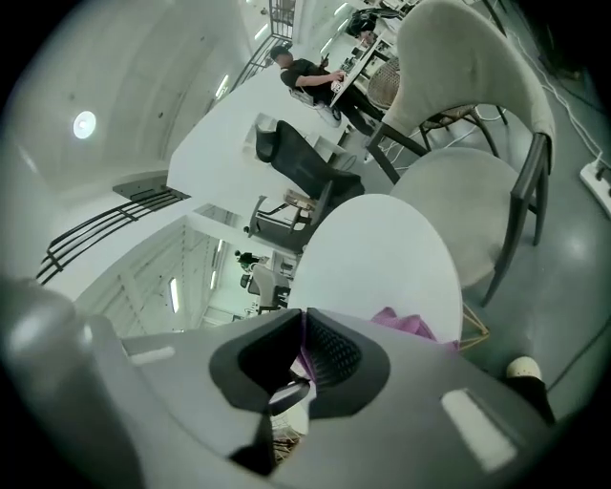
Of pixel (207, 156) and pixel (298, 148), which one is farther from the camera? Pixel (207, 156)
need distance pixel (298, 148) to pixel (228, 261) 15.5ft
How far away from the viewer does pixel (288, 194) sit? 9.4ft
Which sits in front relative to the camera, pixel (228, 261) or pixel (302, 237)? Pixel (302, 237)
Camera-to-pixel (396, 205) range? 0.7ft
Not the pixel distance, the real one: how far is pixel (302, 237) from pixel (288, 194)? 3.6ft
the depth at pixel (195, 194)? 9.5ft
